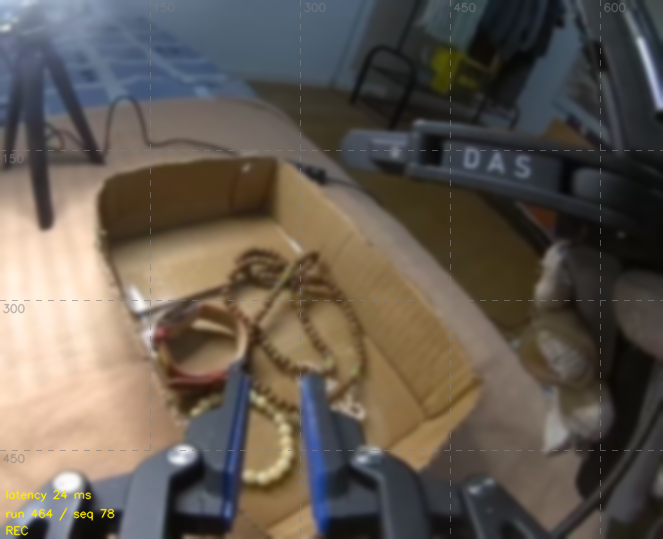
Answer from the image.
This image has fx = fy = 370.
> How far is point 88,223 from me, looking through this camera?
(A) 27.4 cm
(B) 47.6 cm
A
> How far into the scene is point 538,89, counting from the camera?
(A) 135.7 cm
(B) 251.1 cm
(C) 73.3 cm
B
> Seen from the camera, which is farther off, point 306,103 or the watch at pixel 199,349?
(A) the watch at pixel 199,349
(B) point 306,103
B
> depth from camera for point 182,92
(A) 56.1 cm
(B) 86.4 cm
A
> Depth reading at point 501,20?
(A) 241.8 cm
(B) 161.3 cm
B
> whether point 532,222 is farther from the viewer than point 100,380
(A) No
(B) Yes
B
